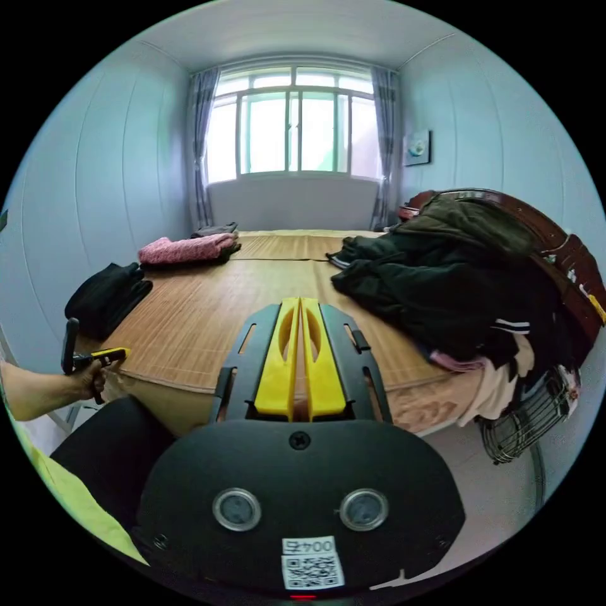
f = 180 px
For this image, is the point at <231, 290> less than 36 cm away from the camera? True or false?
false
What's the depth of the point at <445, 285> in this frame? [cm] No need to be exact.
33 cm or so.
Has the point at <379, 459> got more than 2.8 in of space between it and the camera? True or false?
false
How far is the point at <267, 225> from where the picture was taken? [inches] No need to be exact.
It's roughly 83 in from the lens.
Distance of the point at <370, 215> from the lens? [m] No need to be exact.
It's about 2.02 m away.
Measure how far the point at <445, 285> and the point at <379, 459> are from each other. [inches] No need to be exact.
Close to 17 in.
